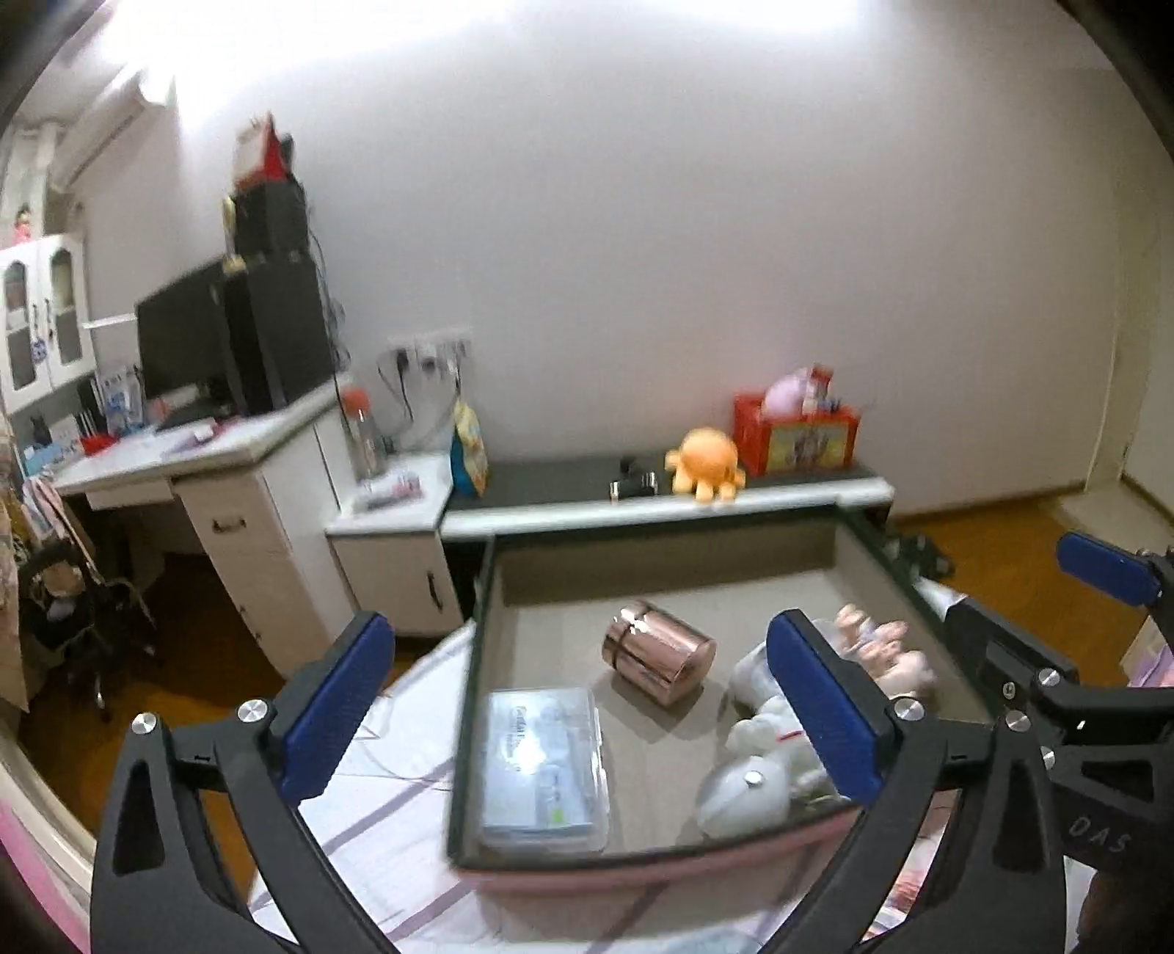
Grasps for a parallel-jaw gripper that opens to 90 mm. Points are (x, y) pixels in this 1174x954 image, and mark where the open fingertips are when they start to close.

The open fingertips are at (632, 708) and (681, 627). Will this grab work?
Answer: Yes

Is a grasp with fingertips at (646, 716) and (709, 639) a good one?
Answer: Yes

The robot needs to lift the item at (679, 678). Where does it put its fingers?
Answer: [[611, 708], [694, 624]]

